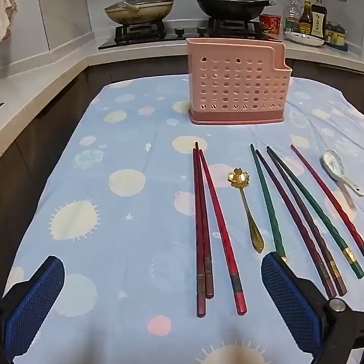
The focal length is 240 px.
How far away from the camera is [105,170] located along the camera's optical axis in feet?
1.09

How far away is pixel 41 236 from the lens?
247 mm

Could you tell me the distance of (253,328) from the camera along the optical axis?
17.4 cm

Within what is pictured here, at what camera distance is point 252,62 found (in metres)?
0.35

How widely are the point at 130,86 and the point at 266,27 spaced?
0.98 meters

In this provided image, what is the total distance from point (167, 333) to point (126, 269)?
7.6cm

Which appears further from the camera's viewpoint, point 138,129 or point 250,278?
point 138,129

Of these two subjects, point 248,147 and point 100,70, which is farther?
point 100,70

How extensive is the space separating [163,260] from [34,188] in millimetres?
414

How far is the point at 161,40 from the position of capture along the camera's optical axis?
0.84m

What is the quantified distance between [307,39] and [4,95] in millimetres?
1179

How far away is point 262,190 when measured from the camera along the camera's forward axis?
0.30 meters

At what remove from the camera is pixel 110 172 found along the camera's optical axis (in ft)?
1.08

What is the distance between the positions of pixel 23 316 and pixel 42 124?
0.57 meters

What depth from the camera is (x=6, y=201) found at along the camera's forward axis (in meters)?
0.38

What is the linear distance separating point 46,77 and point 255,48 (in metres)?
0.59

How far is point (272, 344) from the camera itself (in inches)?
6.29

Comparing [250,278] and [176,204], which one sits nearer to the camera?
[250,278]

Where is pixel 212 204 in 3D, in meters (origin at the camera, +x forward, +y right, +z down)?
(0.283, 0.036, 0.027)

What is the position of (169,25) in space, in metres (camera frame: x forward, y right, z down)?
(1.174, -0.051, -0.895)

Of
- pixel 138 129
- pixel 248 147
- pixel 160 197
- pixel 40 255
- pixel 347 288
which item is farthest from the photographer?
pixel 138 129

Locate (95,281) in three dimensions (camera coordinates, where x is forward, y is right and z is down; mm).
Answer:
(210, -83, 97)

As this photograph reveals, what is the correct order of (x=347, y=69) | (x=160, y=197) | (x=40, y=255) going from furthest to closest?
(x=347, y=69)
(x=160, y=197)
(x=40, y=255)
